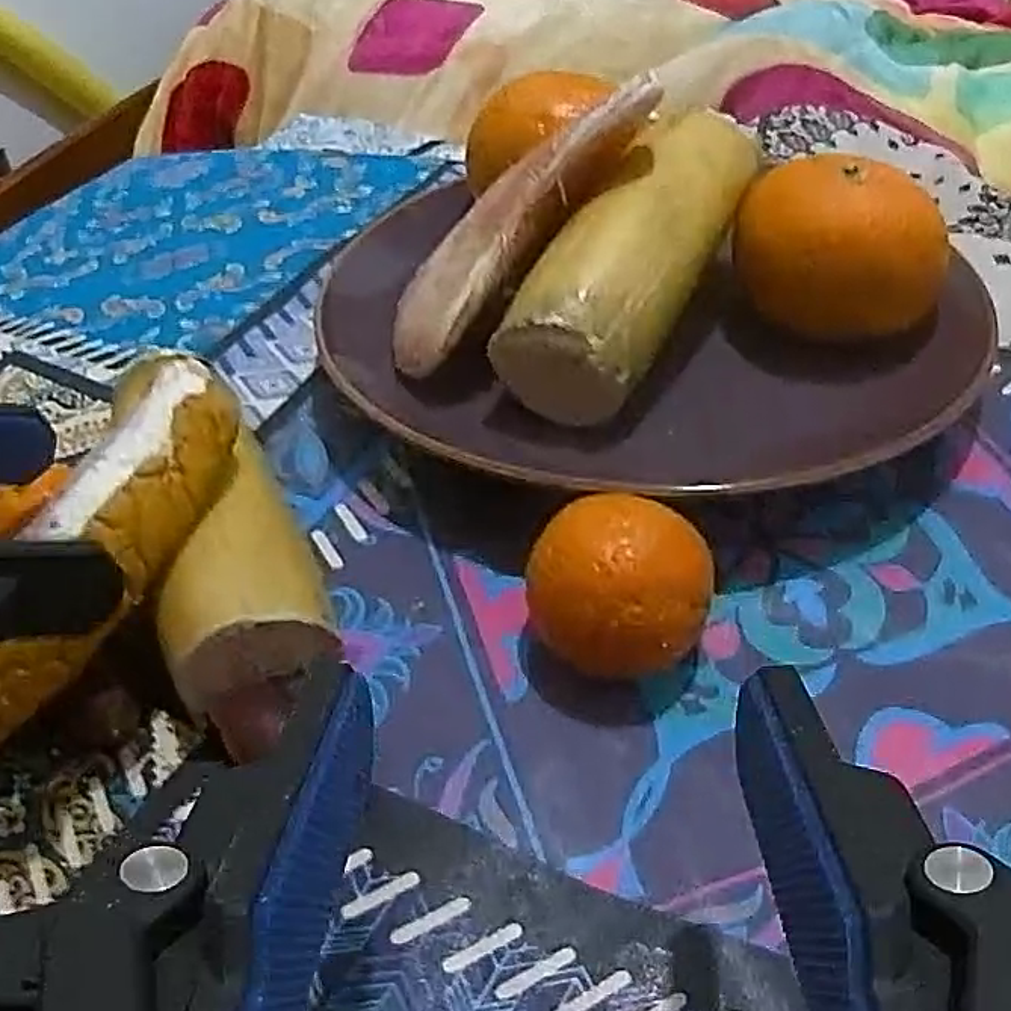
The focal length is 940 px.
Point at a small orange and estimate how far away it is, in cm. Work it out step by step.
Location: (620, 579)
Endpoints: (526, 586), (714, 586)
Span in the image = 714 - 526 = 188 px
True span ≈ 3.6 cm
Depth = focal length · true span / span in the image = 940 · 3.6 / 188 = 18.0 cm
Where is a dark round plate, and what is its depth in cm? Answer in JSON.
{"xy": [745, 408], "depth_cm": 24.0}
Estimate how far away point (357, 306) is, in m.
0.271
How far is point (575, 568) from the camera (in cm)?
17.3
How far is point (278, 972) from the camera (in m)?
0.069
